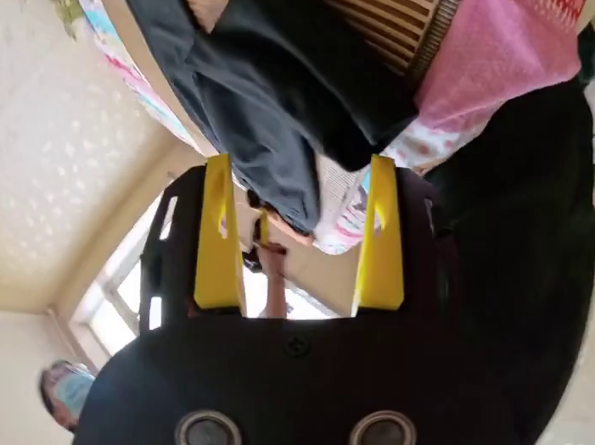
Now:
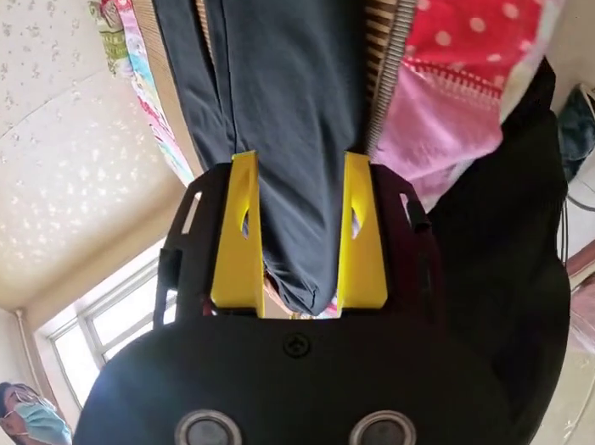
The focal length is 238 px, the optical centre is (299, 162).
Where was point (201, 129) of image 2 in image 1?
[178, 69]
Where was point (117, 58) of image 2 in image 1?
[73, 19]
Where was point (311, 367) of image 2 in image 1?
on the gripper
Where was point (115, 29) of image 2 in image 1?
out of view
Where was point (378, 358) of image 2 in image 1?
on the gripper
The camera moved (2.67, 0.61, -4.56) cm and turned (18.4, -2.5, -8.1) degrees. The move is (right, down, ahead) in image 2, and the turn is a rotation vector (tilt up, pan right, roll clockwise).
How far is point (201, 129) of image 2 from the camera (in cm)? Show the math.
In image 1: (178, 69)
Lens distortion: too large to triangulate
Depth by eye ≈ 47.3 cm
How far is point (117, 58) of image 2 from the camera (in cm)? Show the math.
In image 1: (73, 19)
Lens distortion: too large to triangulate
Depth by eye ≈ 82.7 cm
